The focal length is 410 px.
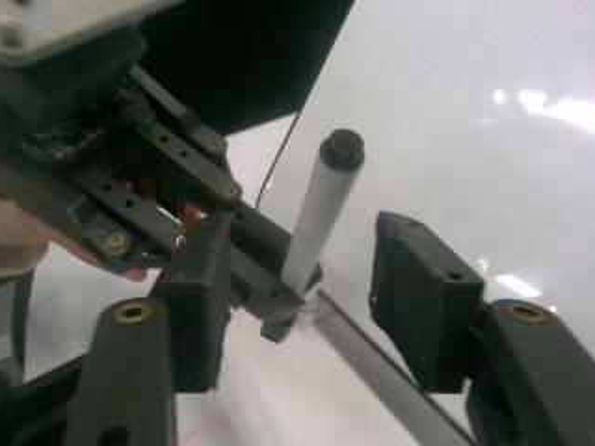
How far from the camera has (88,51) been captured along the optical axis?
121mm

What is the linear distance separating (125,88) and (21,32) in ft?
0.201

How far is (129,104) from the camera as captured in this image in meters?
0.152

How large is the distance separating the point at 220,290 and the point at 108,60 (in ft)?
0.298

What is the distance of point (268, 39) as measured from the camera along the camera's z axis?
851 mm

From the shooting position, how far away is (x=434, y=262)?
80 millimetres

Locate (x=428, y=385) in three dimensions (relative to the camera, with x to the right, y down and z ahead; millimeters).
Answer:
(25, 32, 81)

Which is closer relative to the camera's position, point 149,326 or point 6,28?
point 149,326

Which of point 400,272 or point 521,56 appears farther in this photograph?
point 521,56

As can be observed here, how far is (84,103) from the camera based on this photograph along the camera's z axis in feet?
0.449

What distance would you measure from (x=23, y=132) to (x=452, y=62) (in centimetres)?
20.5

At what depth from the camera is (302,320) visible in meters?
0.269

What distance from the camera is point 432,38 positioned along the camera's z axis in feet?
0.770

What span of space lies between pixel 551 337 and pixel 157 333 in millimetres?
61

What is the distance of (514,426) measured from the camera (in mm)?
65

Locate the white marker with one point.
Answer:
(318,223)

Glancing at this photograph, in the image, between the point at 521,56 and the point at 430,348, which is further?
the point at 521,56

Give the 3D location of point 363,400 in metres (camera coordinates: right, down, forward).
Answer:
(0.035, 0.096, 0.220)
